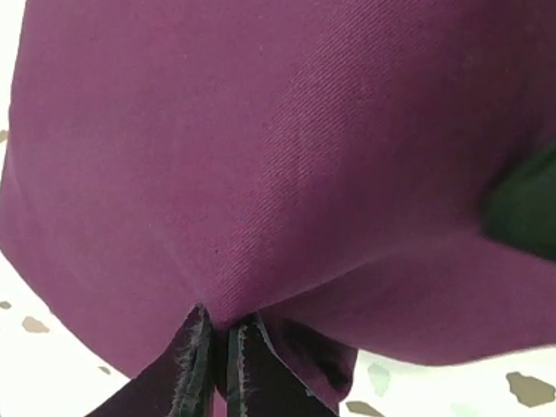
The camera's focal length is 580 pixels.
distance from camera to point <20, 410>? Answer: 36.4cm.
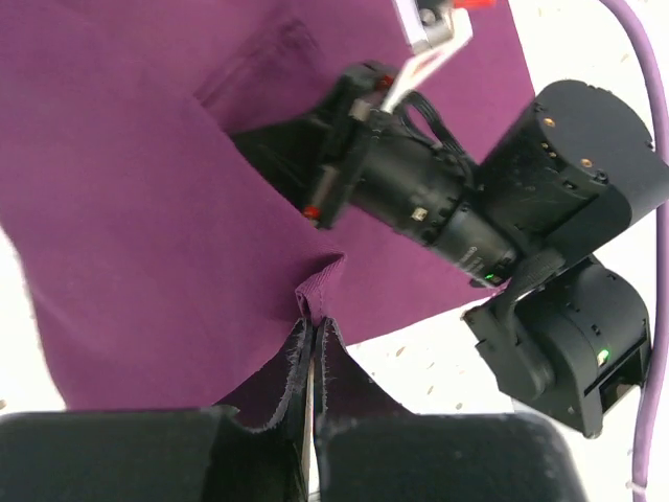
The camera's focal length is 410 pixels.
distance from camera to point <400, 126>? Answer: 23.9cm.
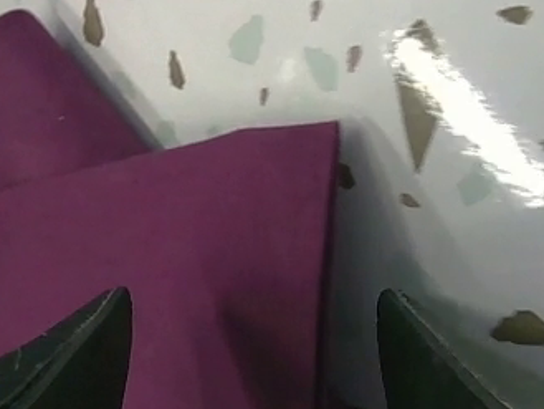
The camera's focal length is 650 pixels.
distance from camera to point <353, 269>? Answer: 16.9cm.
